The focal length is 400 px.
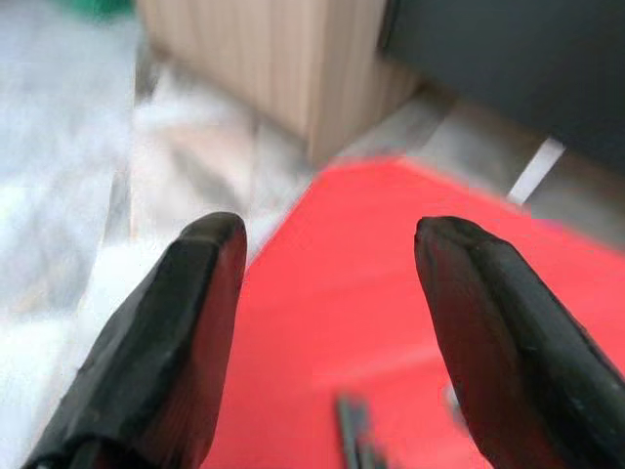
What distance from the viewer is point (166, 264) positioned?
68mm

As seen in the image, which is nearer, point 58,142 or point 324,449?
point 324,449

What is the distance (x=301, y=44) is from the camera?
2.127ft

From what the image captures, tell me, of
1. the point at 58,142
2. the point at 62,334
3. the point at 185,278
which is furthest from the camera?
the point at 58,142

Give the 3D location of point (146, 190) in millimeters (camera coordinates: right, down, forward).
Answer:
(-334, -82, 794)

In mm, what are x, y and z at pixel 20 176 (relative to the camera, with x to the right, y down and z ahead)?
(-589, -110, 795)

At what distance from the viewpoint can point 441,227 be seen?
0.090 meters

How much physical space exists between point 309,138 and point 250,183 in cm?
15.3

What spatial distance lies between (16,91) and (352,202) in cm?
106.6

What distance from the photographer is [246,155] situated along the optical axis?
0.868m

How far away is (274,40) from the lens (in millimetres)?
685

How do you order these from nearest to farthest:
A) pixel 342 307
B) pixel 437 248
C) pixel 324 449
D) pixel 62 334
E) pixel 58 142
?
pixel 437 248, pixel 324 449, pixel 342 307, pixel 62 334, pixel 58 142

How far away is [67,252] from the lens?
69.8 cm

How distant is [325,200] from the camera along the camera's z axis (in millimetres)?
233

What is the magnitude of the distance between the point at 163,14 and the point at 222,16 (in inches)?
8.38

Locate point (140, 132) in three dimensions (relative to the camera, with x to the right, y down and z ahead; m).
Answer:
(-0.390, -0.222, 0.890)

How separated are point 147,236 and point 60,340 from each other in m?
0.217

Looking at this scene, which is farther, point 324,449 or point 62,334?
point 62,334

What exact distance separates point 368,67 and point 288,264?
2.192 ft

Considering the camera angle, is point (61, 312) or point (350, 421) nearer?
point (350, 421)

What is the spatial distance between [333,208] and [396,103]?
0.813 meters

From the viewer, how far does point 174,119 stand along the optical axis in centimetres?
92.1

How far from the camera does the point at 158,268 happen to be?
6.7 centimetres
